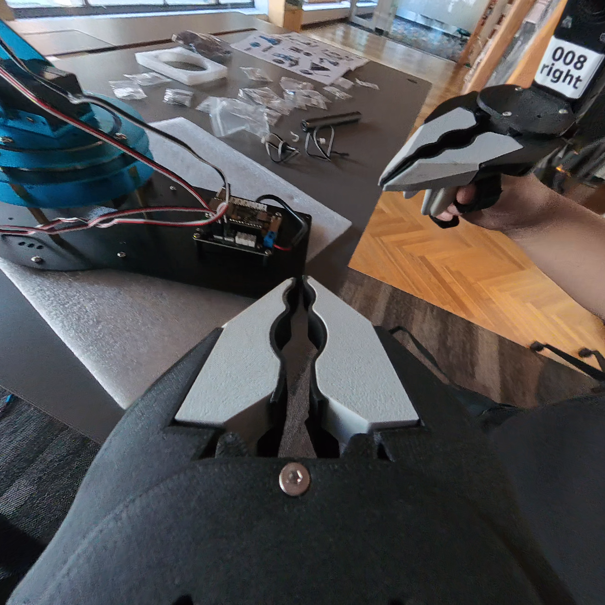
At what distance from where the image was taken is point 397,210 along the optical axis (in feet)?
7.580

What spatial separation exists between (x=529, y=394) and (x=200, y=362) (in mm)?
2003

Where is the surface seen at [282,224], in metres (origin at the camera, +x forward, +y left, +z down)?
(0.274, 0.022, -0.084)

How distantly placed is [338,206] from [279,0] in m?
7.086

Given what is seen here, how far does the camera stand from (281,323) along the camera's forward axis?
100mm

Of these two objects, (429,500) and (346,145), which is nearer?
(429,500)

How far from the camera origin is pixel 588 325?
1932 millimetres

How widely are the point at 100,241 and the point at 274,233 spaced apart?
0.147 metres

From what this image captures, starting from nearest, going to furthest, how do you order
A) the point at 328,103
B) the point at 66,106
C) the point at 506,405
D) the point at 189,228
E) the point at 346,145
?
the point at 66,106, the point at 189,228, the point at 506,405, the point at 346,145, the point at 328,103

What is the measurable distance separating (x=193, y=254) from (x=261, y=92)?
47.0cm

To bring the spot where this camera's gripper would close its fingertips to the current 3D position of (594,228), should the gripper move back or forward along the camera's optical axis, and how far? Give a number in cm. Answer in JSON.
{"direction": "forward", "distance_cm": 10.0}

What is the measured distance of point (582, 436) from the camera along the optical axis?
182mm

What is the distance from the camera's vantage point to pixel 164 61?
19.76 inches

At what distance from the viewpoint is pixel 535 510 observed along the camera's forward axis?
0.174 m

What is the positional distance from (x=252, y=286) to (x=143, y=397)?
15.5 cm

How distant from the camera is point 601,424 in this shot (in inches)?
7.17

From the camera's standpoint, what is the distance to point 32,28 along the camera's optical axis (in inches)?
18.66

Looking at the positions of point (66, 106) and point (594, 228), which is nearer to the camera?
point (66, 106)

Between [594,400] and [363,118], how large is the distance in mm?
587

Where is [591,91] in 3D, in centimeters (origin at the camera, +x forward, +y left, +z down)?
(18.5, -21.1, -15.4)

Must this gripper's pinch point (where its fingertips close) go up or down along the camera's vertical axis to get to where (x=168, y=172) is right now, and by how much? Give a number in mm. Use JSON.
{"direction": "up", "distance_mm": 78}

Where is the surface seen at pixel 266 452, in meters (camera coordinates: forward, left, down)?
(0.164, 0.024, 0.097)

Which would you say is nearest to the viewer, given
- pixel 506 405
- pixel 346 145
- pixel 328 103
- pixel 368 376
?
pixel 368 376

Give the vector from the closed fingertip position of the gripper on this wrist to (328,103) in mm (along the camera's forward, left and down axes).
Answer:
(399, -58, -418)

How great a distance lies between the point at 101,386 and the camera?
163 mm

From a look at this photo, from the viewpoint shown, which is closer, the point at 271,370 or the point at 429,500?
the point at 429,500

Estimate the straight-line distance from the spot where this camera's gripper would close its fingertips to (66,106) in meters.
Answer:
0.197
